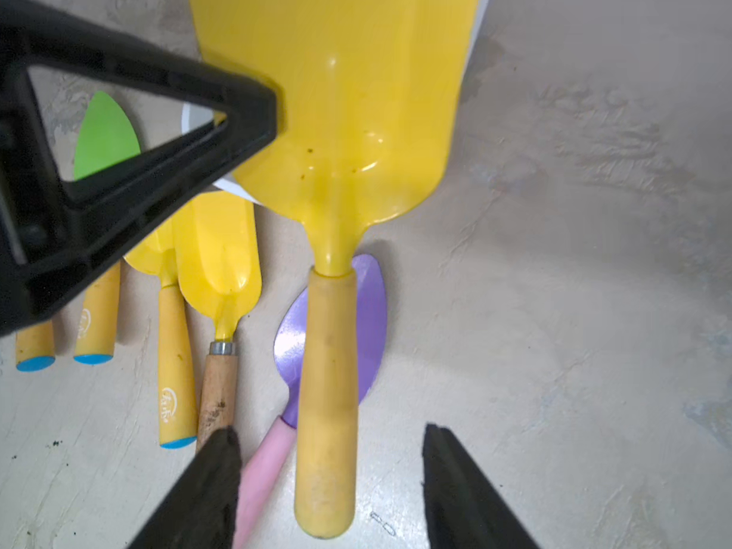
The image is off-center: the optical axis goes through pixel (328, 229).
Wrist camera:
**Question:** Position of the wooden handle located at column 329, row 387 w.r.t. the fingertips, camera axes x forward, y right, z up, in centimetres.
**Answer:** (3.8, 0.0, 0.1)

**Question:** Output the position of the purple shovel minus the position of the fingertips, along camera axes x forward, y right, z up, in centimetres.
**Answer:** (16.1, -4.3, -9.5)

